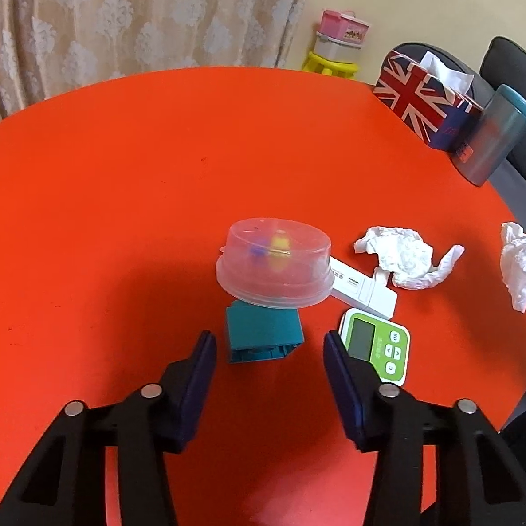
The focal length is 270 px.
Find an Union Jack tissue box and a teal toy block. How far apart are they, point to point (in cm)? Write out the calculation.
Union Jack tissue box: pixel (433, 110), depth ≈ 28.3 cm
Teal toy block: pixel (261, 334), depth ≈ 11.1 cm
Gap in the image plane ≈ 34.5 cm
Depth gap = 28.3 − 11.1 = 17.2 cm
Straight-line distance = √(gap in the image plane² + depth gap²) = √(34.5² + 17.2²) = 38.5 cm
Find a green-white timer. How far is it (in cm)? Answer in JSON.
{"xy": [381, 342], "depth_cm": 14.5}
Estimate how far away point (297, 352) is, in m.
0.141
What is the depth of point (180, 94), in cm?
25.7
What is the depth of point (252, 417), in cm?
11.9
